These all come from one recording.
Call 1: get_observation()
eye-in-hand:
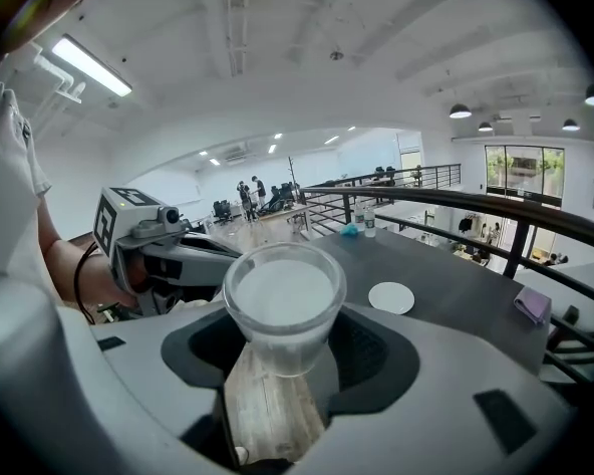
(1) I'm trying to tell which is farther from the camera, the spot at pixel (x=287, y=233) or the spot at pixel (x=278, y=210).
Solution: The spot at pixel (x=287, y=233).
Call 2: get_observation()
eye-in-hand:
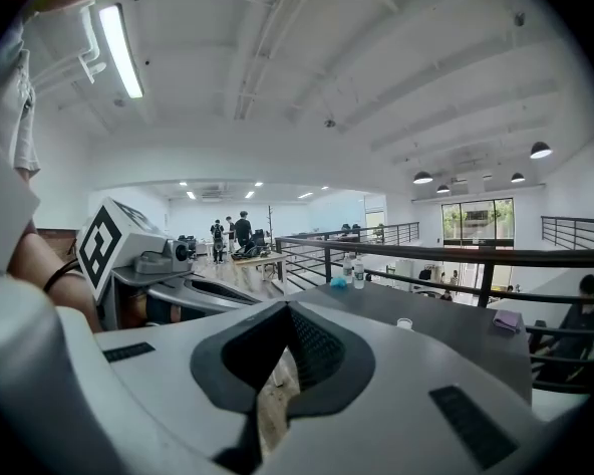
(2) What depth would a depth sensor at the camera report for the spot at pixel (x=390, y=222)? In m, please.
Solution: 5.59 m.
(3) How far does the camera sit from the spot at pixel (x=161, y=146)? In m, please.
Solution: 1.86 m.
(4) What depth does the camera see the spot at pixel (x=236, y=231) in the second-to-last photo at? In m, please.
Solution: 5.14 m.
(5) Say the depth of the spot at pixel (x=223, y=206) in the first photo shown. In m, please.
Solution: 6.81 m.
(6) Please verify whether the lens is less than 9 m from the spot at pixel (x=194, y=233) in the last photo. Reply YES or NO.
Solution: YES.
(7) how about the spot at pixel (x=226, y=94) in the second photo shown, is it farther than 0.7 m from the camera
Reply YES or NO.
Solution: YES.
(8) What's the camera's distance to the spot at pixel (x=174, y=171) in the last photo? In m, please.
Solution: 2.07 m.
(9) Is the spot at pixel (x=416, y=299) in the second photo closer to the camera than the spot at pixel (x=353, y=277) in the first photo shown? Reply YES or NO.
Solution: NO.
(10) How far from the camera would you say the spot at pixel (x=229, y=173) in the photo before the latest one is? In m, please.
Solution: 6.37 m.
